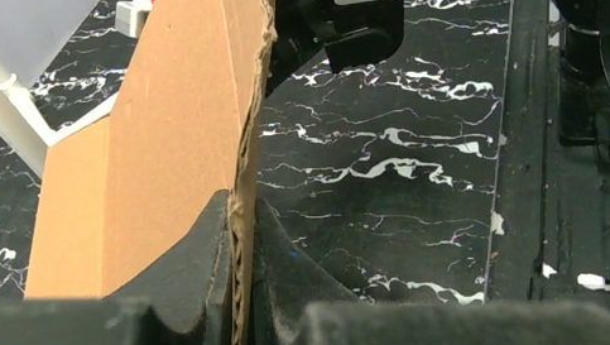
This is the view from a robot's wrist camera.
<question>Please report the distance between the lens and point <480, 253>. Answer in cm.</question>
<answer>45.7 centimeters.</answer>
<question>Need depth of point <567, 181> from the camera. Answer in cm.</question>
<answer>48.2 centimeters.</answer>
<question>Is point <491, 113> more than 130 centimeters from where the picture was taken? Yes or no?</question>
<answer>No.</answer>
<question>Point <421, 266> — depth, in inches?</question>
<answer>18.3 inches.</answer>
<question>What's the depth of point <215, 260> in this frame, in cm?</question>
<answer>9.6 centimeters.</answer>
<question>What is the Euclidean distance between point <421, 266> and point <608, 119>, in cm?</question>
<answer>20.6 centimeters.</answer>
